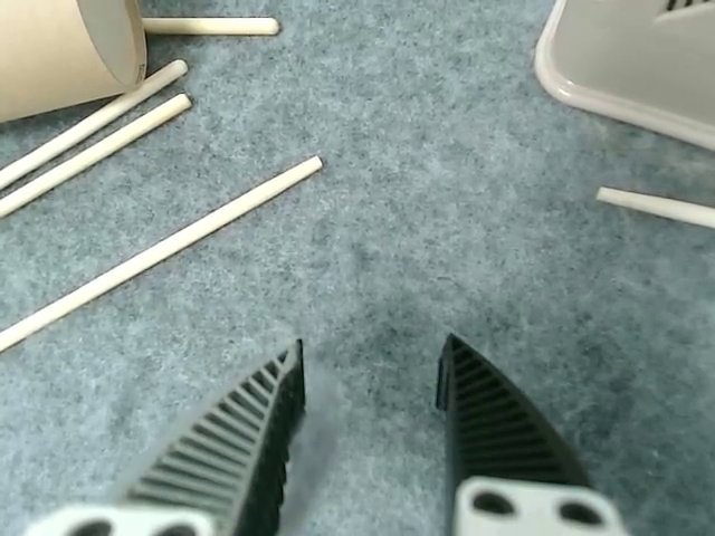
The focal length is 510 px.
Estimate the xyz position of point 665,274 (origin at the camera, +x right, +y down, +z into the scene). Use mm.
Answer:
(96, 3, 154)

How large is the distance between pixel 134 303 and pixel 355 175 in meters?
0.08

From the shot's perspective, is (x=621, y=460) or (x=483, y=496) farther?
(x=621, y=460)

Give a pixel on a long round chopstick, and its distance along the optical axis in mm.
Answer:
(167, 251), 166 mm

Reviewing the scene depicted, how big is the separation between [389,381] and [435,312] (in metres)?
0.03

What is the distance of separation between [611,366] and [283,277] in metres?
0.10

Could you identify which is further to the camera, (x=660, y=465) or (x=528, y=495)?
(x=660, y=465)

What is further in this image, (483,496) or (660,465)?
(660,465)

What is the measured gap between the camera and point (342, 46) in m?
0.18

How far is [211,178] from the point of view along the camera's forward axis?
6.76 inches

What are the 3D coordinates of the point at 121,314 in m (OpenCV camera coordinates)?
(-0.074, 0.017, 0.167)

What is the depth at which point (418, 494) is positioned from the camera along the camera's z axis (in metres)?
0.15

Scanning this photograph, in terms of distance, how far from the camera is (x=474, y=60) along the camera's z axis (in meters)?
0.17

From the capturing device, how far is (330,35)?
0.18 metres

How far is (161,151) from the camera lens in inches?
6.86

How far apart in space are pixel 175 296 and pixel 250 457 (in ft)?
0.30

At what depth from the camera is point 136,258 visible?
16.7 centimetres

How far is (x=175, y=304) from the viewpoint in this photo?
0.17 metres
